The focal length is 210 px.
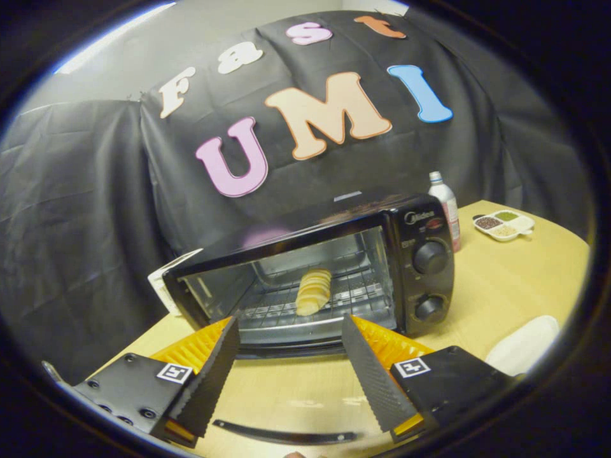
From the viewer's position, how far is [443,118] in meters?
0.510

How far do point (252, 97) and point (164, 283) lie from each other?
76.4 cm

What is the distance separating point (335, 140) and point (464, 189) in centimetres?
50.9

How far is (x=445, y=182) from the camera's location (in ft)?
1.948

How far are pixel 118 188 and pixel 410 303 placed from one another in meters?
1.067

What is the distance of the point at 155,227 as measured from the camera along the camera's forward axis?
0.781 m

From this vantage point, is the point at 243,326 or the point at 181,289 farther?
the point at 243,326

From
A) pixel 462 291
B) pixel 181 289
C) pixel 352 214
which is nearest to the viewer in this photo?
pixel 352 214

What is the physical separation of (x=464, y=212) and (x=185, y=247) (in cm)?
116.9

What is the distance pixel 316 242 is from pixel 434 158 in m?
0.650

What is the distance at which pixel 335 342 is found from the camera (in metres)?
0.232

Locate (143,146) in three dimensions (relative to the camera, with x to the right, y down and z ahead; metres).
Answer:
(-0.827, -0.511, 0.754)

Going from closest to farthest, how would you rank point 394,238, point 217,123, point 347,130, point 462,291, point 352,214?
point 394,238, point 352,214, point 462,291, point 347,130, point 217,123

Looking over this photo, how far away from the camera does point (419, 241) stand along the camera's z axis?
17.4 cm

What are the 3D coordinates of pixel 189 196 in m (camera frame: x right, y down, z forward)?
(-0.498, -0.166, 0.798)

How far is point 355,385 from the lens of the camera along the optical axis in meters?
0.170

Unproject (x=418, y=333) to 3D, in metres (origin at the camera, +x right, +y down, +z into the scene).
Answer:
(0.157, 0.159, 0.218)

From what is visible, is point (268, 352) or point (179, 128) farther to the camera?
point (179, 128)

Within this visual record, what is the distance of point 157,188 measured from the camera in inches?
31.62

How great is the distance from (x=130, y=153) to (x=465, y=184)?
4.781 feet

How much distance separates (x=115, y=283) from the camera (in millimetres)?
517

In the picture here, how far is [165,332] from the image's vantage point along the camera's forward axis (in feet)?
1.302

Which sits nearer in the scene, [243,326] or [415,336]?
[415,336]
